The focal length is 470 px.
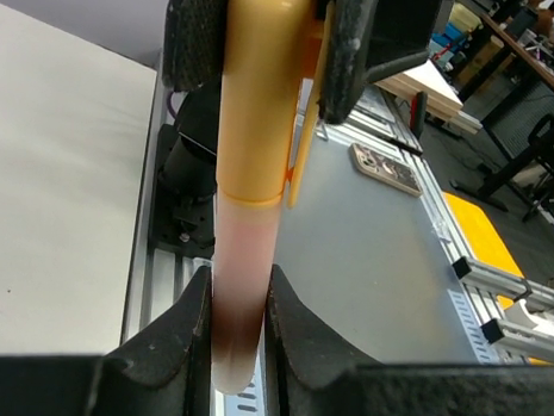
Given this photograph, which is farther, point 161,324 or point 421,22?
point 421,22

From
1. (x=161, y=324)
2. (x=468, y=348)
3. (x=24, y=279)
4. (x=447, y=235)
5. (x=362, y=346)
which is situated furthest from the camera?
(x=447, y=235)

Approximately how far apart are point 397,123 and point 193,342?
1.06m

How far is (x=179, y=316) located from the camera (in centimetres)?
10.0

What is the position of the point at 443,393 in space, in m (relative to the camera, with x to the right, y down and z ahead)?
(0.012, 0.013, 0.034)

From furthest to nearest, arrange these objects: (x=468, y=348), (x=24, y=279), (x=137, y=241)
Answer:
(x=468, y=348), (x=137, y=241), (x=24, y=279)

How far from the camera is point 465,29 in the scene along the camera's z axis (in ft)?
13.89

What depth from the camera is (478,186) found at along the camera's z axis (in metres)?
3.82

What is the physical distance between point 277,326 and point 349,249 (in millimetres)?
553

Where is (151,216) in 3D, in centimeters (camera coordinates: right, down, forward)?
(-12.8, 0.9, 47.2)

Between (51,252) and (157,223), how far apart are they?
0.358ft

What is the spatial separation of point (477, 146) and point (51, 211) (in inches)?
181.99

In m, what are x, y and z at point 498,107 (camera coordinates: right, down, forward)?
(2.011, -0.911, 4.407)

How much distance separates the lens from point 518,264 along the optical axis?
10.489 feet

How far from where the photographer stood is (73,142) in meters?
0.49

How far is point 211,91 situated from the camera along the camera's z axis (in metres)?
0.42

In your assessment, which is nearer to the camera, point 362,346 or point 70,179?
point 70,179

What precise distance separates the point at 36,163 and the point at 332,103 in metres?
0.45

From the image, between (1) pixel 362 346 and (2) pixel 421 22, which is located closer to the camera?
(2) pixel 421 22

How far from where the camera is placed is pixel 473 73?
170.21 inches

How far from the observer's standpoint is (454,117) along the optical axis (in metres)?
1.19

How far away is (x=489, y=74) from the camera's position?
4.12 meters

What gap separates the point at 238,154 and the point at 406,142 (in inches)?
39.06
